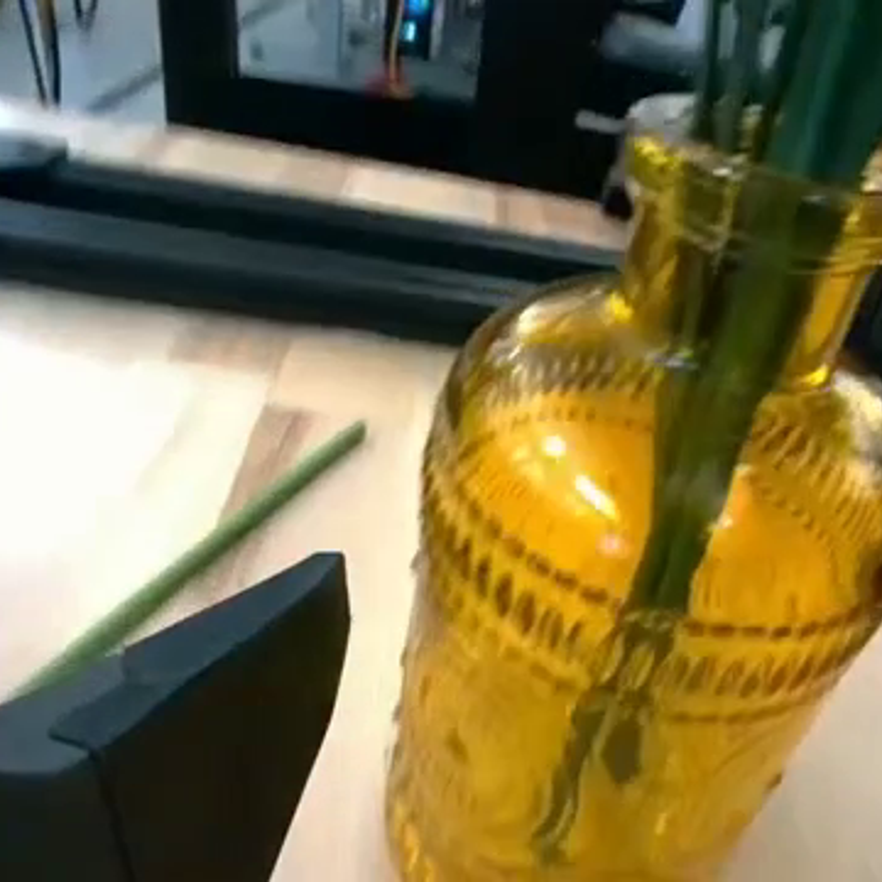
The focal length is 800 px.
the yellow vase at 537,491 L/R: left
